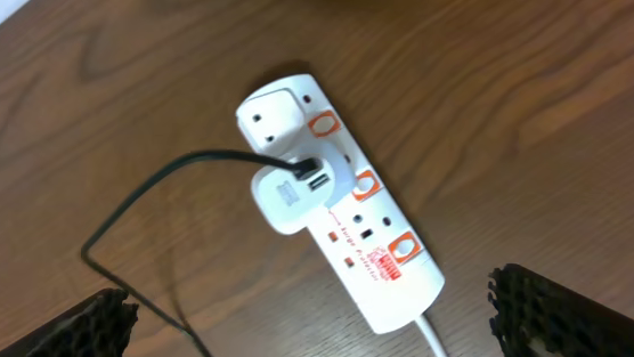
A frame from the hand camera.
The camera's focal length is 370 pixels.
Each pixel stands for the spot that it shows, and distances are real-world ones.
**Question:** Measure how far point (408, 325) and point (608, 48) are from each other.
**Answer:** 25.3 cm

**Question:** Distance of point (233, 143) relative to point (278, 143)?
**Answer:** 5.2 cm

**Question:** Give me the depth of point (299, 270).
**Answer:** 30.6 cm

